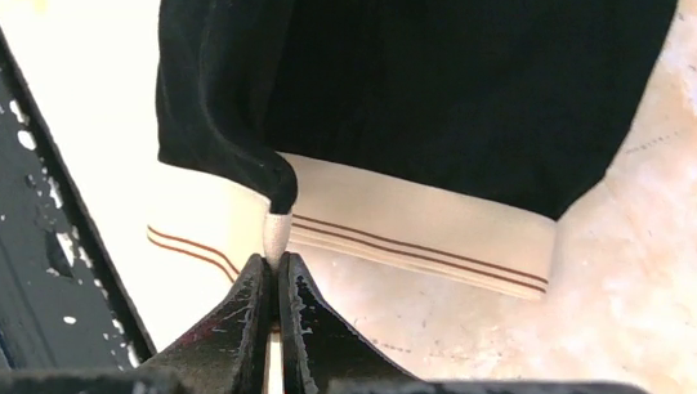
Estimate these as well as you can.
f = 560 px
depth at the spot at column 638, row 337 = 24.5 cm.
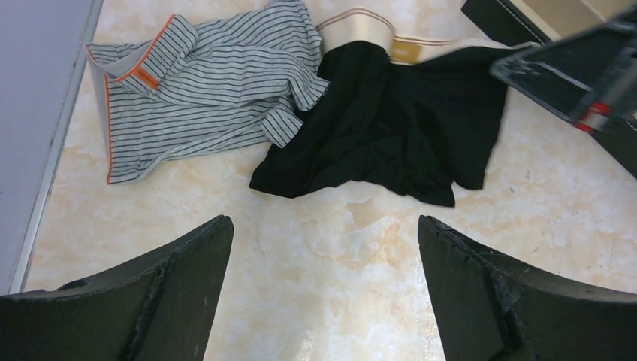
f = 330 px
depth at the spot at column 185, row 49 = 33.6 cm.
